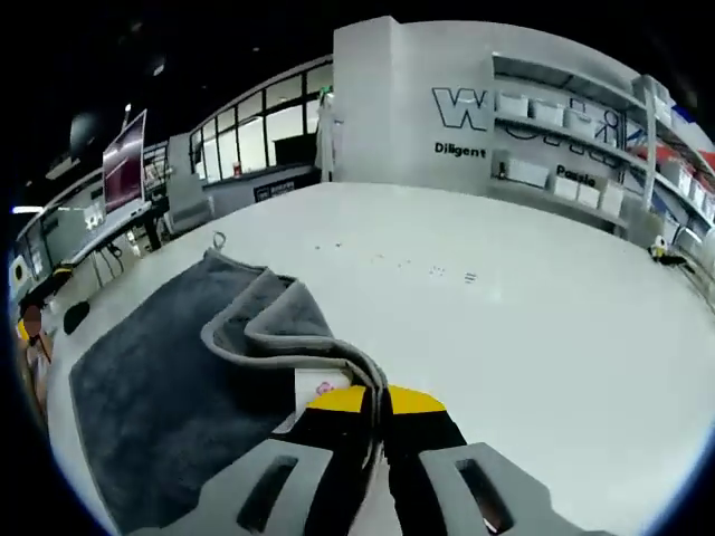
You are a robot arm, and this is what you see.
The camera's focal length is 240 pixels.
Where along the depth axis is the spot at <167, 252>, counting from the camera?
~41 centimetres

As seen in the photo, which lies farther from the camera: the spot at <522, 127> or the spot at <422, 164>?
the spot at <422, 164>

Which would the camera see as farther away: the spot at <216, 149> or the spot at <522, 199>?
the spot at <216, 149>

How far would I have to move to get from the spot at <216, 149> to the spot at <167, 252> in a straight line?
~593 centimetres

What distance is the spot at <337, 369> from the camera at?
~13 centimetres

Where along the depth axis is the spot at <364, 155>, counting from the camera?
~232 centimetres

